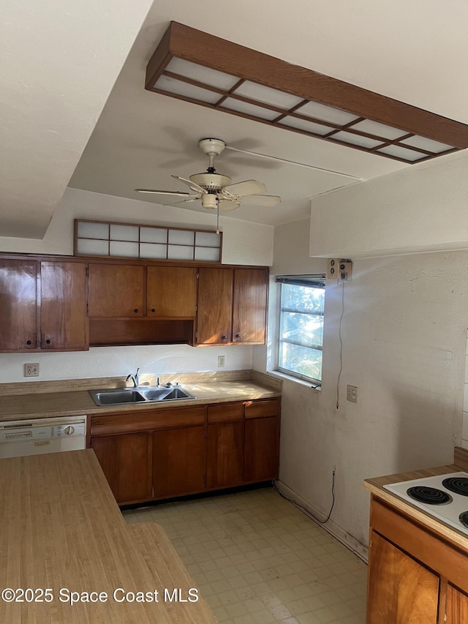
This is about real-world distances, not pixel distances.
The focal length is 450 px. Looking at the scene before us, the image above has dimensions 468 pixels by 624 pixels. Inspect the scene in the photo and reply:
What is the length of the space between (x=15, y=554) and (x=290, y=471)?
295 centimetres

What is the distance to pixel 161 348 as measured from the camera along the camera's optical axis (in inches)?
171

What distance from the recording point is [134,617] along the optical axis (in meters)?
1.27

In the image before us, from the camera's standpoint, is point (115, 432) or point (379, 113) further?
point (115, 432)

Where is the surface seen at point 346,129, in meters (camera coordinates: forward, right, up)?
(1.88, 0.48, 0.77)

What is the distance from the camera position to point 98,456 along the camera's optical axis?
3.55 meters

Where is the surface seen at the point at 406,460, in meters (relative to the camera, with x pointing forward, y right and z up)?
(2.82, 1.09, -0.94)

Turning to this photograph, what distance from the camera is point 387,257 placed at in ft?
9.80

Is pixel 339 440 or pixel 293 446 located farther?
pixel 293 446

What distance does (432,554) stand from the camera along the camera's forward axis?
74.3 inches

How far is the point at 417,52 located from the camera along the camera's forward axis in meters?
1.42

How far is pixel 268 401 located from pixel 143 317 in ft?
4.66

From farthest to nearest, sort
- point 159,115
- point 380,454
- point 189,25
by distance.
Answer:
point 380,454 → point 159,115 → point 189,25

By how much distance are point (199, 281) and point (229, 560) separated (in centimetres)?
227

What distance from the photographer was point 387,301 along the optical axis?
9.83 feet

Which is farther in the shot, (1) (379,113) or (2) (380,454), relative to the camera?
(2) (380,454)

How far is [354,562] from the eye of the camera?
3.12 meters

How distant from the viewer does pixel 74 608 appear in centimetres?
130

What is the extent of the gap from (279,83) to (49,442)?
9.81 ft

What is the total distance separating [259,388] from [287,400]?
349mm

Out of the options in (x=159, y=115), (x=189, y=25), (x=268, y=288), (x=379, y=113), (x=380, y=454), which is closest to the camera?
(x=189, y=25)

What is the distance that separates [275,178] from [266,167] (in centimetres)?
21

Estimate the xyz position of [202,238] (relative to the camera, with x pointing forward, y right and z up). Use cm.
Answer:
(412, -29, 68)
